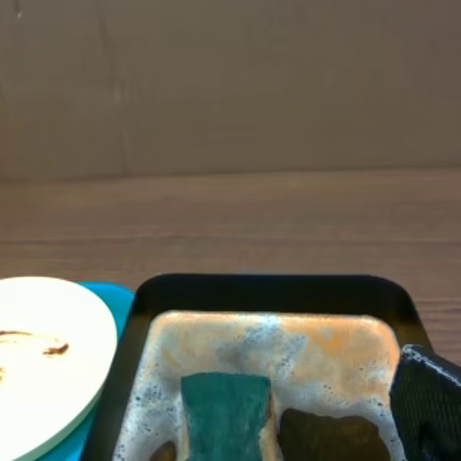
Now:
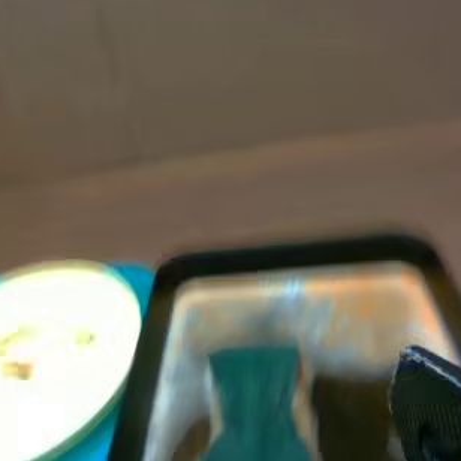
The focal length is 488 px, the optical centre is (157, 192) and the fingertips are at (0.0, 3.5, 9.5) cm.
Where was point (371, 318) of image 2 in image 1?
[342, 356]
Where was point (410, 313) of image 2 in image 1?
[379, 355]
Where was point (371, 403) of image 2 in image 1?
[339, 440]
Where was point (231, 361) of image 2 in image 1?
[203, 385]
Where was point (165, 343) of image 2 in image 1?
[139, 362]
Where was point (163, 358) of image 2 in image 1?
[136, 378]
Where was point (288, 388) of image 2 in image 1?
[257, 417]
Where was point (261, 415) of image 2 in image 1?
[229, 442]
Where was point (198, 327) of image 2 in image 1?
[173, 349]
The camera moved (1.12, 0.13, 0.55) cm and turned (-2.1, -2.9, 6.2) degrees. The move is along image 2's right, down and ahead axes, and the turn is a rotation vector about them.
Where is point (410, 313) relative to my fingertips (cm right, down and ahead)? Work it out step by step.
Same point in image 1: (379, 355)
Lens distortion: small
Corrected for the turn = (379, 355) rotated by (2.1, 2.9, -6.2) degrees = (423, 313)
Disparity in x = 423 - 410 = 13 px
Pixels from centre = 423 - 157 = 266 px
Depth = (focal length * move right - pixels from centre * move ahead) / disparity = (488 * 1.12 - 266 * 0.55) / 13 = (546.56 - 146.3) / 13 = 400.26 / 13 = 30.8 cm
Right of the camera: about 16.2 cm
Down from the camera: about 7.7 cm
Offset = (right, down, depth) - fingertips = (16.2, 7.7, 30.8) - (0.0, 3.5, 9.5) = (16.2, 4.2, 21.3) cm
Between the fingers? no
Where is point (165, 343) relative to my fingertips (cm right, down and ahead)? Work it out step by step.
Same point in image 1: (139, 362)
Lens distortion: small
Corrected for the turn = (139, 362) rotated by (2.1, 2.9, -6.2) degrees = (181, 342)
Disparity in x = 181 - 165 = 16 px
Pixels from centre = 181 - 157 = 24 px
Depth = (focal length * move right - pixels from centre * move ahead) / disparity = (488 * 1.12 - 24 * 0.55) / 16 = (546.56 - 13.2) / 16 = 533.36 / 16 = 33.3 cm
Right of the camera = (x - centre x) * depth / focal length = (165 - 157) * 33.3 / 488 = 0.5 cm
Down from the camera = (y - centre y) * depth / focal length = (343 - 192) * 33.3 / 488 = 10.3 cm
Offset = (right, down, depth) - fingertips = (0.5, 10.3, 33.3) - (0.0, 3.5, 9.5) = (0.5, 6.8, 23.8) cm
Between the fingers? no
